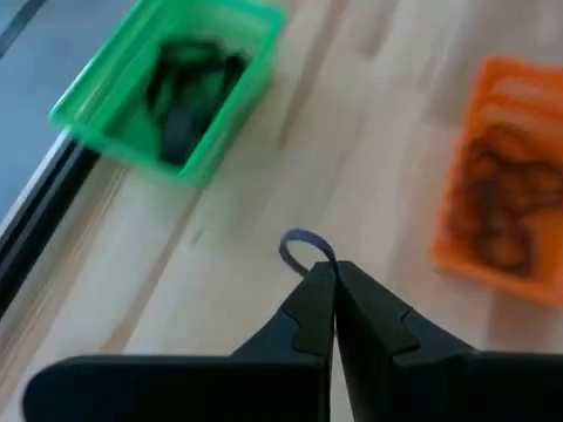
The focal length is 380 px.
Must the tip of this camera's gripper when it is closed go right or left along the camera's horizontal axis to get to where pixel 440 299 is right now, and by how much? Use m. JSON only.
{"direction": "right", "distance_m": 0.093}

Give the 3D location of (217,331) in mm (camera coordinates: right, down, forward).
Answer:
(-43, 82, 262)

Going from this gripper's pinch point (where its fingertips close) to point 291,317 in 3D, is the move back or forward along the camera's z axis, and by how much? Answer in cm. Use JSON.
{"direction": "back", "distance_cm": 3.9}

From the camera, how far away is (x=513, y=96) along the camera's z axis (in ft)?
0.862

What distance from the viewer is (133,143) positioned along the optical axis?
0.312 meters

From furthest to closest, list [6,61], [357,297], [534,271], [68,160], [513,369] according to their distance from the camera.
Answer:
[6,61]
[68,160]
[534,271]
[357,297]
[513,369]

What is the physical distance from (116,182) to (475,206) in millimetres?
275

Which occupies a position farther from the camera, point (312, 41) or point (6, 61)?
point (6, 61)

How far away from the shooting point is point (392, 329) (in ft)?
0.213

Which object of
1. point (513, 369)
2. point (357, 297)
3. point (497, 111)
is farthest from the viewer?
point (497, 111)

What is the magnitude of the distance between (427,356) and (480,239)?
23.6 cm

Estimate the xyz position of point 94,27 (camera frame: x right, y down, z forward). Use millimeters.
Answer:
(-745, -733, 1553)

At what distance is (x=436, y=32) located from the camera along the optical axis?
32.9 cm

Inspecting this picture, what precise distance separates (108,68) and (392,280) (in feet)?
0.853

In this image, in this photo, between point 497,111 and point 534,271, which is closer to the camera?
point 534,271

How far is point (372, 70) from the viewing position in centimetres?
32.2

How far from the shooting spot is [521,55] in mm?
312

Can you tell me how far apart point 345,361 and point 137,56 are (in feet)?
0.987

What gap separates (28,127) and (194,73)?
4.583 ft

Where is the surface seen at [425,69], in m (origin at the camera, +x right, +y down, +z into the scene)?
(0.122, -0.120, 0.317)

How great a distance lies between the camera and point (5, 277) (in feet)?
0.902

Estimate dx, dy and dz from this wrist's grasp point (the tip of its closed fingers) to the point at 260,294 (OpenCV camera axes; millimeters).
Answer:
(-30, 39, 159)

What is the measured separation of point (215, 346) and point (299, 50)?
10.00 inches

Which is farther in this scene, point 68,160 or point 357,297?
point 68,160

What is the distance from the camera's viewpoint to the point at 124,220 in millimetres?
297

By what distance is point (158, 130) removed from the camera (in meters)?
0.308

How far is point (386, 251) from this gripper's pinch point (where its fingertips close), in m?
0.170
